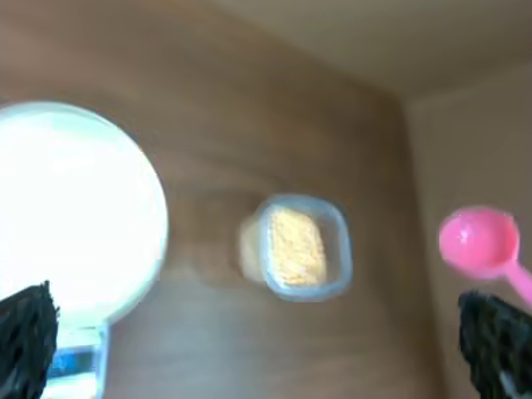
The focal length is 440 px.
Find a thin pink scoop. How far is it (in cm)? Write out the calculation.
Position in the image: (480, 237)
Endpoints: (488, 279), (517, 225)
Apparent size = √((517 − 488)² + (279 − 225)²) = 61 px
Physical size ≈ 5.9 cm
Distance from the camera = focal length × physical size / apparent size = 440 × 5.9 / 61 = 42.6 cm
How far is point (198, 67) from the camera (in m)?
0.590
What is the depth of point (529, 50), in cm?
79.8
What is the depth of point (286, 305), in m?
0.589
